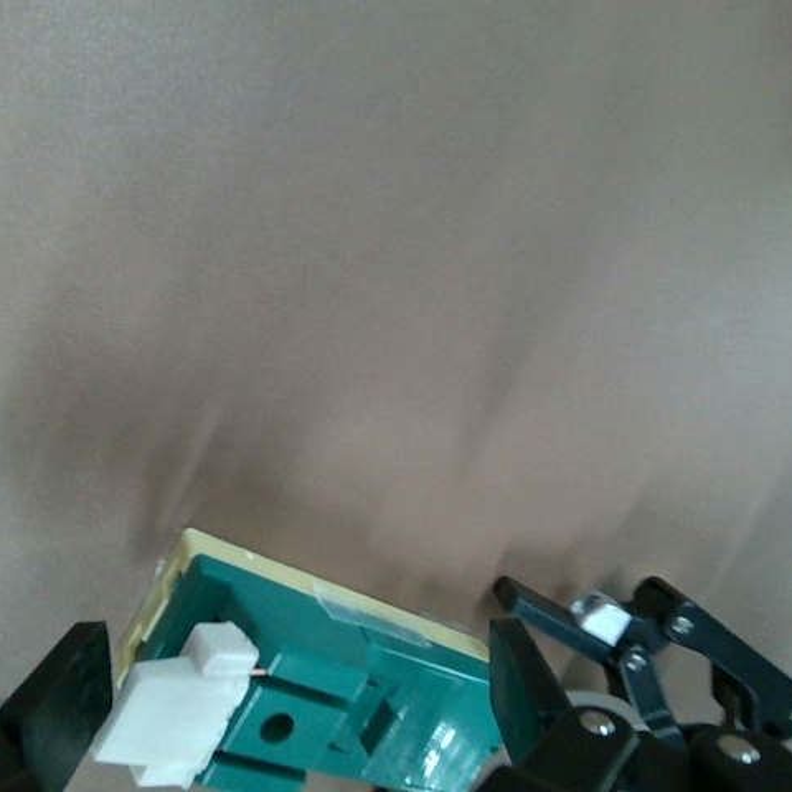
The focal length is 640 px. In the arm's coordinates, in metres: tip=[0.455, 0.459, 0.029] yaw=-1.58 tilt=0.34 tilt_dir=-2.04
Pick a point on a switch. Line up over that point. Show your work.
Switch: at (185, 707)
Going straight down, the gripper lands at: (301, 631)
Error right in the picture ~ -0.031 m
Error up in the picture ~ -0.002 m
Picture right, in the arm's axes = (cos(yaw), sin(yaw)) = (cos(-1.58), sin(-1.58)) = (-0.009, -1.000)
Picture up, in the arm's axes = (-sin(yaw), cos(yaw)) = (1.000, -0.009)
Move = error right * picture right + error up * picture up = -0.031 * (-0.009, -1.000) + (-0.002) * (1.000, -0.009) = (-0.002, 0.031) m
New position = tip + move = (0.455, 0.459) + (-0.002, 0.031) = (0.453, 0.490) m
Distance to move = sqrt((-0.002)**2 + 0.031**2) = 0.031 m
Already lined up (within 0.02 m)? 0.031 >= 0.02, so no
